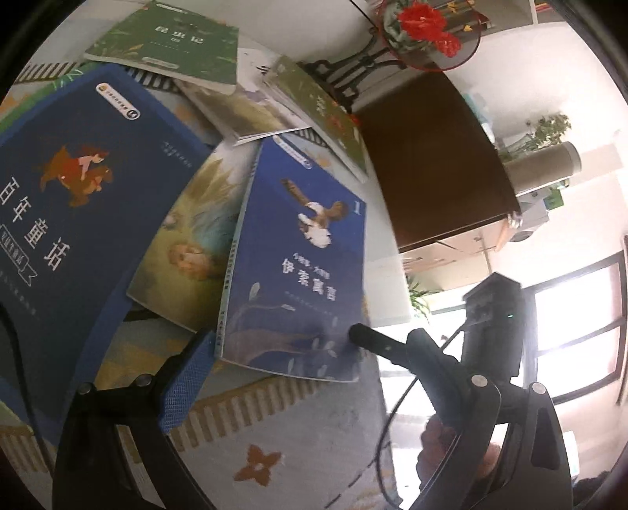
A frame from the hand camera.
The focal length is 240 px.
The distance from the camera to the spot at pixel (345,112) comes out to 0.408 m.
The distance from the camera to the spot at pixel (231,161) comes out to 0.175 m.
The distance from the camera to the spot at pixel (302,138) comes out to 0.273 m.
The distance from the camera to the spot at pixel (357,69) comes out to 0.346 m.
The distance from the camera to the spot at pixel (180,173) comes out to 0.137 m.
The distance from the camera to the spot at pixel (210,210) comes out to 0.150 m.
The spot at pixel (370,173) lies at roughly 0.411 m from the camera.
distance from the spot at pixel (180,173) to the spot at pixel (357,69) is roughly 0.410 m
